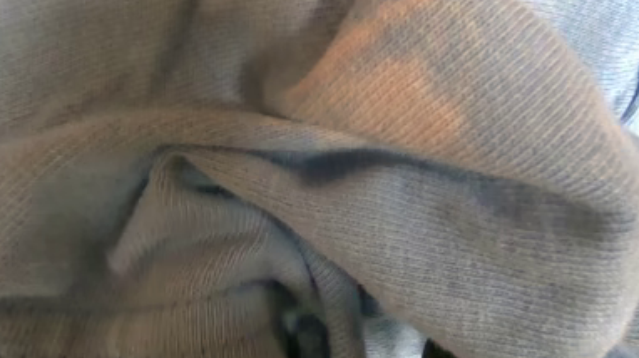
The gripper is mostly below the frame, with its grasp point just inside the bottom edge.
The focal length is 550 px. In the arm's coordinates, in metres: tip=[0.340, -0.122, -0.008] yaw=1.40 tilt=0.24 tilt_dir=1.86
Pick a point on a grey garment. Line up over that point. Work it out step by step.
Grey garment: at (231, 89)
Where the gripper would land: (349, 353)
Offset right in the picture ≈ -0.017 m
Offset up in the picture ≈ 0.047 m
Picture right, in the arm's axes = (cos(yaw), sin(yaw)) = (cos(1.40), sin(1.40)) = (0.170, 0.985)
Picture up, in the arm's axes = (-sin(yaw), cos(yaw)) = (-0.985, 0.170)
Move = offset right × picture right + offset up × picture up = -0.017 × (0.170, 0.985) + 0.047 × (-0.985, 0.170) = (-0.049, -0.009) m
Goal = tip + move = (0.340, -0.122) + (-0.049, -0.009) = (0.291, -0.131) m
Distance to move = √((-0.049)² + (-0.009)²) = 0.050 m
Lined up before the move (within 0.02 m)? 0.050 ≥ 0.02, so no
